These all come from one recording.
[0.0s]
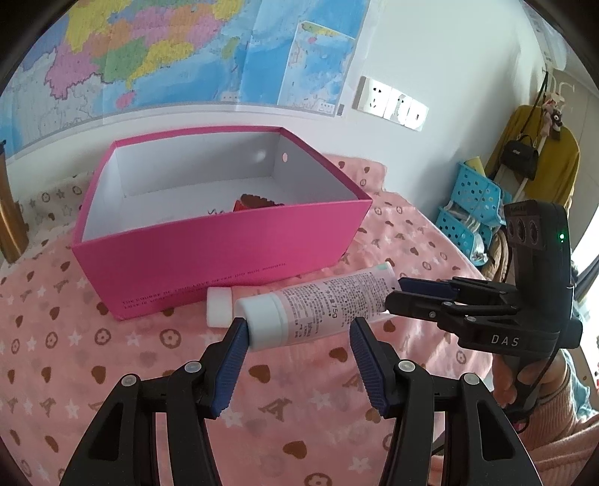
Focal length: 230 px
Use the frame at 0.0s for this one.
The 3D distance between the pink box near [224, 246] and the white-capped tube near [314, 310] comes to 9.9 cm.
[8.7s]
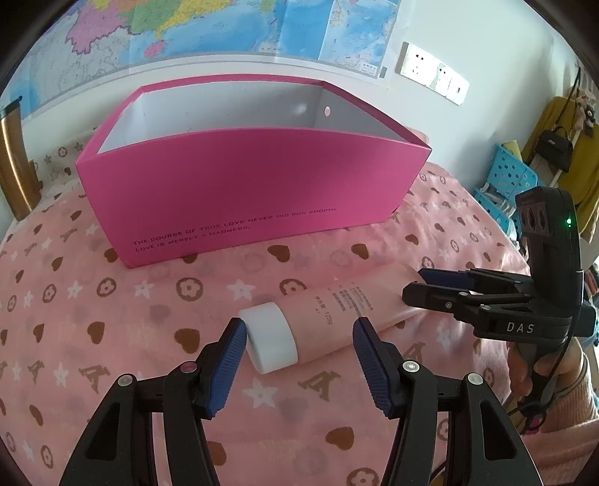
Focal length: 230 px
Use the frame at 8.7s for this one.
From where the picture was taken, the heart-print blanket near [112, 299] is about 13.5 cm away.
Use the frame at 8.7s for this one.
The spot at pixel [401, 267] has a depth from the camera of 18.6 cm.
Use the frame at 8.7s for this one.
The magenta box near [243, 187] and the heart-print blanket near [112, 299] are 13.6 cm apart.
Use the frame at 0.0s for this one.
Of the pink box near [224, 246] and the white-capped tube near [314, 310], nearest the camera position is the white-capped tube.
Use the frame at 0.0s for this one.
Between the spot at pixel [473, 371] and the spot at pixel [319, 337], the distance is 25.5 cm.
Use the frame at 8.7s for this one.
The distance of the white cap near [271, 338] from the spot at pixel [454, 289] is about 13.0 cm.
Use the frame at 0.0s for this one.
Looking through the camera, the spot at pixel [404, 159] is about 57.7 cm away.
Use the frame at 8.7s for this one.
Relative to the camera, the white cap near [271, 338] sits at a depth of 11.9 cm.
